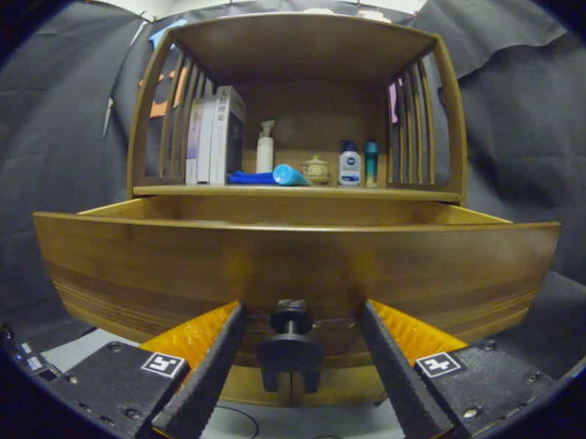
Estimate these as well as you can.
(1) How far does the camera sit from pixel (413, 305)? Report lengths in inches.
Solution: approx. 5.5 inches
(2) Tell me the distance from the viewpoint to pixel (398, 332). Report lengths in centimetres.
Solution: approx. 10.2 centimetres
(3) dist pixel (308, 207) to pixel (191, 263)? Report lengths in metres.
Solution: approx. 0.261 metres
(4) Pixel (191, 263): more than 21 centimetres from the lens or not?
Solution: nope
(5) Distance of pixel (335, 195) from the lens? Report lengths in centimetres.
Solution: approx. 31.7 centimetres
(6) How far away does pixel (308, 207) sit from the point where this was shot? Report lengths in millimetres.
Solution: approx. 373 millimetres
